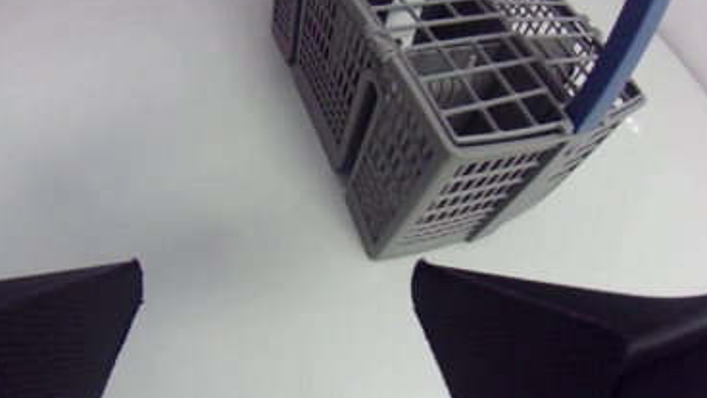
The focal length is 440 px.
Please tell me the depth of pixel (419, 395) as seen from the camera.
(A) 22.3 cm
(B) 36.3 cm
(A) 22.3 cm
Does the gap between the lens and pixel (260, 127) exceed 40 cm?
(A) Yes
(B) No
(B) No
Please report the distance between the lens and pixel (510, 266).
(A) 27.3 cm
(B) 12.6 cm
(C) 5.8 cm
(A) 27.3 cm
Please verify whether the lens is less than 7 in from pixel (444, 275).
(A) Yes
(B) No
(A) Yes
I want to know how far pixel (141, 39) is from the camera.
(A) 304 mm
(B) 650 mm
(A) 304 mm
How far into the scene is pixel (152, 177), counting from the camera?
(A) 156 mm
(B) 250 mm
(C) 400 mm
(B) 250 mm
